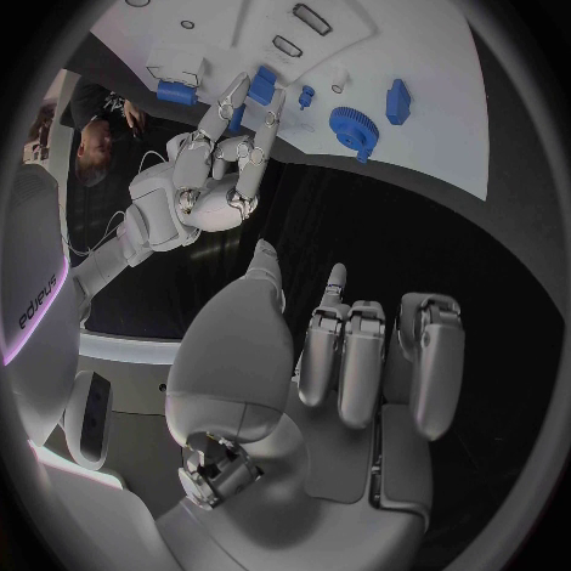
Please report the distance between the lens and the spot at pixel 307,146. Answer: It's about 316mm away.
How far are the spot at pixel 307,146 and the spot at pixel 287,123 from each other? Answer: approx 113mm
Estimate the camera's range to the spot at pixel 402,162. Answer: It's 166mm away.
Which object lies further away from the lens, the spot at pixel 332,146 or the spot at pixel 287,123? Answer: It's the spot at pixel 332,146.
Between the spot at pixel 402,162 and the spot at pixel 258,118, what's the distance? Answer: Roughly 235mm.
distance camera the spot at pixel 304,146 Answer: That's 325mm.
